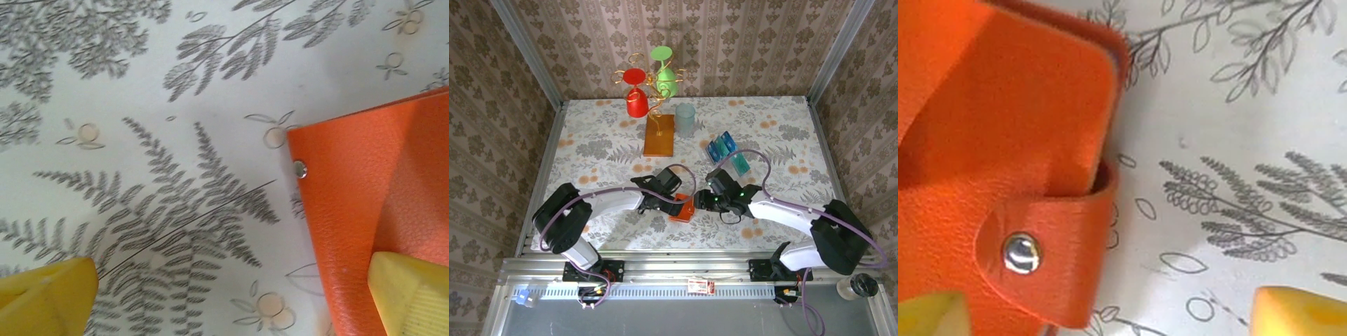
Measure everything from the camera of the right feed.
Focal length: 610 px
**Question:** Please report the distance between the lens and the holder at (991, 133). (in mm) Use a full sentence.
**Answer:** Seen from the camera, the holder at (991, 133) lies at a depth of 145 mm.

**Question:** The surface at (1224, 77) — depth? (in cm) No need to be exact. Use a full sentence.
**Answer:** The surface at (1224, 77) is at a depth of 13 cm.

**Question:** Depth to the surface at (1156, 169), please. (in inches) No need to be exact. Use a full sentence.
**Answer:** From where the picture was taken, the surface at (1156, 169) is about 6 in away.

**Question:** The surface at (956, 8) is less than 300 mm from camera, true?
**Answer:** yes

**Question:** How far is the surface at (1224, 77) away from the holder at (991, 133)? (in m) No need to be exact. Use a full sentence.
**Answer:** A straight line from the surface at (1224, 77) to the holder at (991, 133) would be 0.06 m long.

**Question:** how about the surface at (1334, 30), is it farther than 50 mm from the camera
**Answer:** yes

